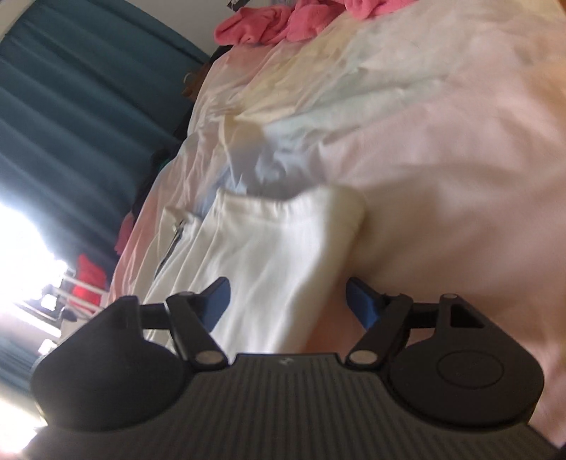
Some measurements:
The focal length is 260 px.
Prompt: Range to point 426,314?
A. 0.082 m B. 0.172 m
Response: A.

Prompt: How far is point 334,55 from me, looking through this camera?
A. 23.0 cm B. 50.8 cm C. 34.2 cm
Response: C.

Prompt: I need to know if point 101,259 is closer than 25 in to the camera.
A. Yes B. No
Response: B.

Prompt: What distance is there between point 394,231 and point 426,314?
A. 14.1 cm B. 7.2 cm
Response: B.

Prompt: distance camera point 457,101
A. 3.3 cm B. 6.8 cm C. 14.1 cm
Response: C.

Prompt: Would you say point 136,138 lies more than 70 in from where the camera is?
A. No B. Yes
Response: A.

